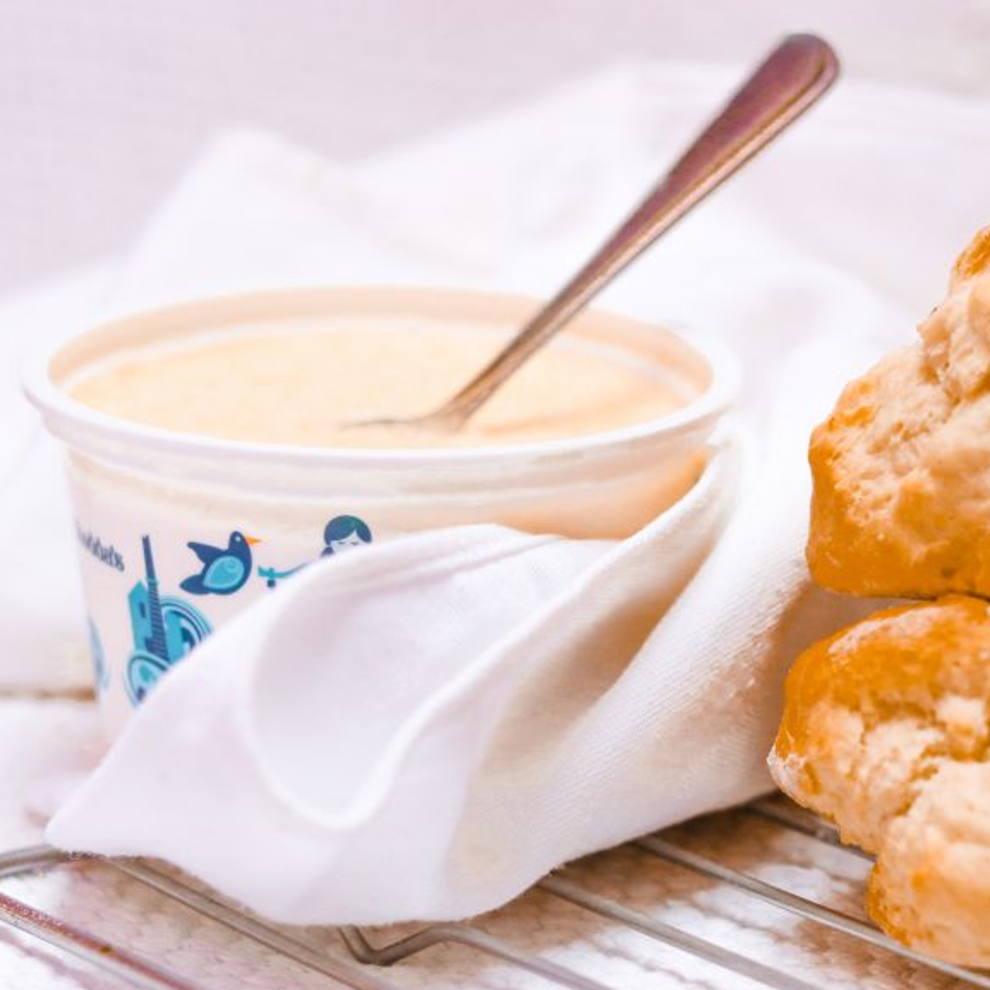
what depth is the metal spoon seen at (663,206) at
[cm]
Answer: Roughly 40.4 cm
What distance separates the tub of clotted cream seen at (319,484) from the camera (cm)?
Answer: Roughly 36.2 cm
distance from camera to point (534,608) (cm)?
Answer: Roughly 36.9 cm
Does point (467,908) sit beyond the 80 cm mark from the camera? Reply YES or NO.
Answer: NO
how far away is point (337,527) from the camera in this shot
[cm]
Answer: Roughly 36.8 cm
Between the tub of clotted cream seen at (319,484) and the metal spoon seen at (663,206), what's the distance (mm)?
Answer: Roughly 73 mm
